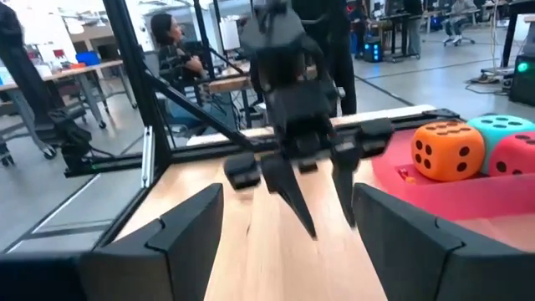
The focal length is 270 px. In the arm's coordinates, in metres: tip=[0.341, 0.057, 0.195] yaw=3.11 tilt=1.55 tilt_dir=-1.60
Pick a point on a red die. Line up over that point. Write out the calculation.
Red die: at (512, 161)
Going straight down, the gripper lands: below the picture
Offset right in the picture: about 0.309 m
Offset up in the picture: about 0.249 m
Picture right, in the arm's axes = (cos(yaw), sin(yaw)) = (cos(3.11), sin(3.11)) = (-1.000, 0.032)
Picture up, in the arm's axes = (-sin(yaw), cos(yaw)) = (-0.032, -1.000)
Move = offset right * picture right + offset up * picture up = 0.309 * (-1.000, 0.032) + 0.249 * (-0.032, -1.000) = (-0.317, -0.239) m
Target = tip + move = (0.341, 0.057) + (-0.317, -0.239) = (0.024, -0.182) m
Length of the move = sqrt((-0.317)^2 + (-0.239)^2) = 0.397 m
Lined up before moving (within 0.02 m)? 0.397 >= 0.02, so no
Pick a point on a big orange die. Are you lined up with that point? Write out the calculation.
Big orange die: at (446, 143)
Going straight down, the gripper lands: below the picture
Offset right in the picture: about 0.252 m
Offset up in the picture: about 0.302 m
Picture right, in the arm's axes = (cos(yaw), sin(yaw)) = (cos(3.11), sin(3.11)) = (-1.000, 0.032)
Picture up, in the arm's axes = (-sin(yaw), cos(yaw)) = (-0.032, -1.000)
Move = offset right * picture right + offset up * picture up = 0.252 * (-1.000, 0.032) + 0.302 * (-0.032, -1.000) = (-0.262, -0.294) m
Target = tip + move = (0.341, 0.057) + (-0.262, -0.294) = (0.079, -0.237) m
Length of the move = sqrt((-0.262)^2 + (-0.294)^2) = 0.394 m
Lined up (within 0.02 m)? 0.394 >= 0.02, so no
